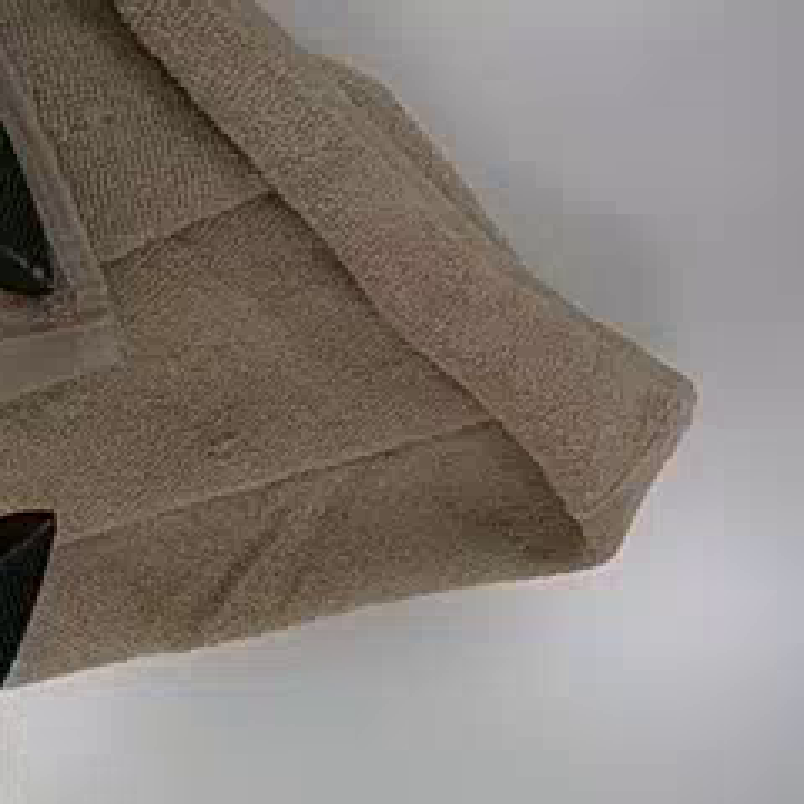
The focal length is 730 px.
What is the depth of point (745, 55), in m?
0.273
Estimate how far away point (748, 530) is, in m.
0.321
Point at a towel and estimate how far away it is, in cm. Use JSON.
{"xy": [366, 433], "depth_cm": 25.4}
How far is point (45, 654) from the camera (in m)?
0.250
